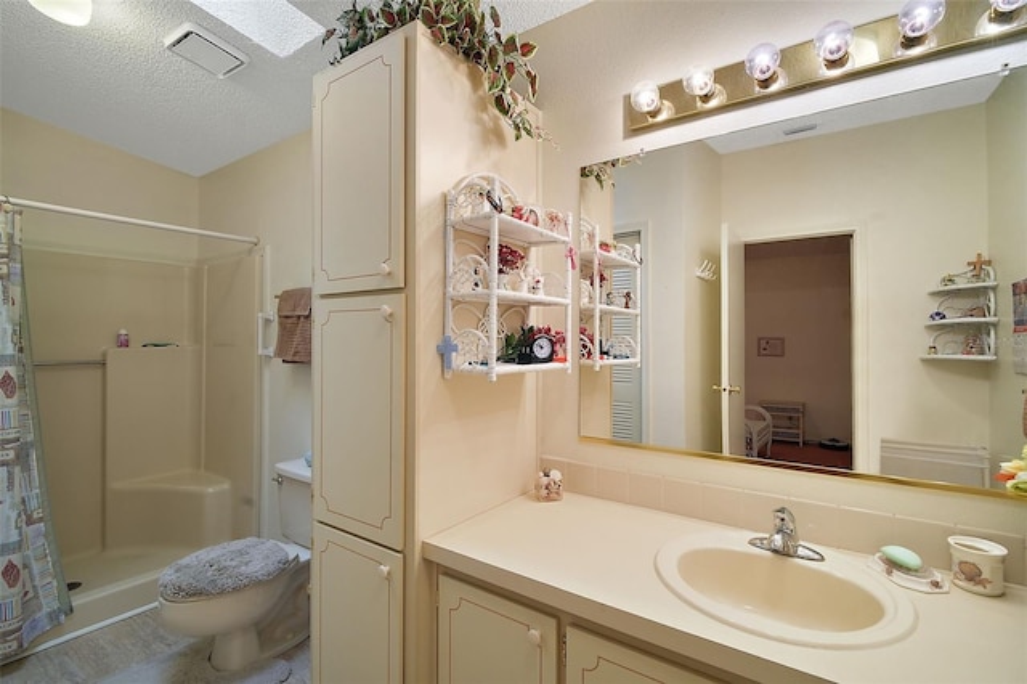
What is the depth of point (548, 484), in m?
1.494
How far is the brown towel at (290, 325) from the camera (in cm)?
225.4
